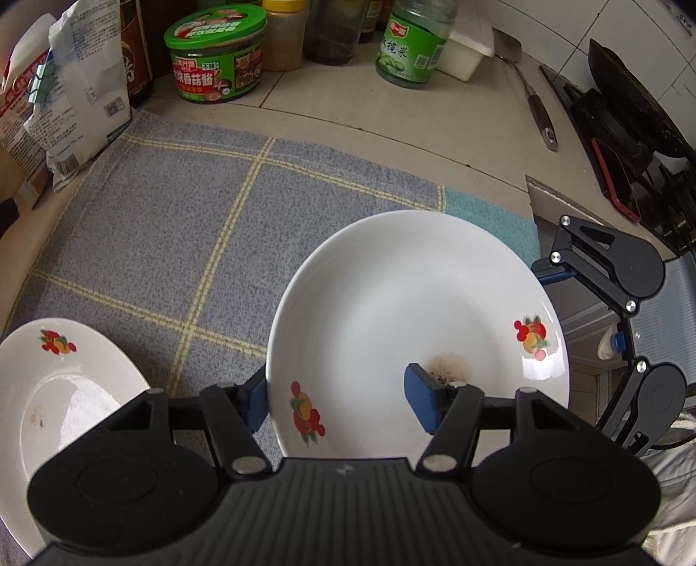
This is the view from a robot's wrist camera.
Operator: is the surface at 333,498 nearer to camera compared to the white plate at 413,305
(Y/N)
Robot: Y
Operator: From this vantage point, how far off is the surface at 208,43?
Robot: 19.6 centimeters
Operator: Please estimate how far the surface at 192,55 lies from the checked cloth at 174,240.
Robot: 17.6 centimeters
